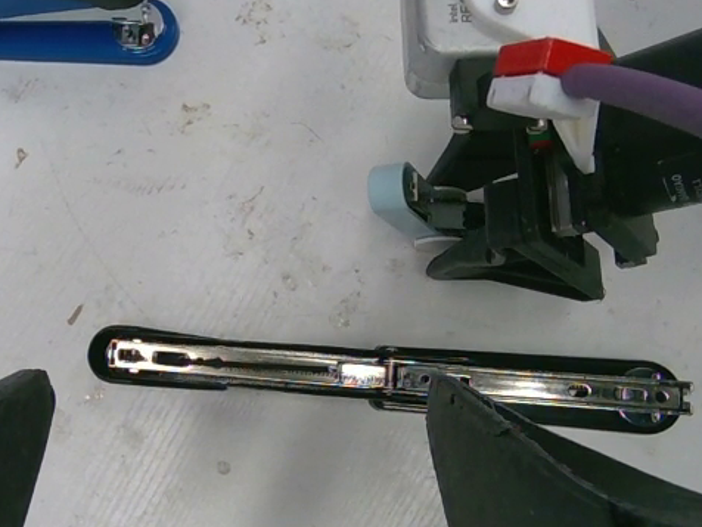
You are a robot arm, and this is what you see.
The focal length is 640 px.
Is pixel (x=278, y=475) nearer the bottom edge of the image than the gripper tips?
Yes.
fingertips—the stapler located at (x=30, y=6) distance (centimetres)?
Around 25.3cm, I'd say.
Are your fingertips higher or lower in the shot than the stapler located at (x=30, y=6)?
In the shot, the fingertips appear lower than the stapler located at (x=30, y=6).
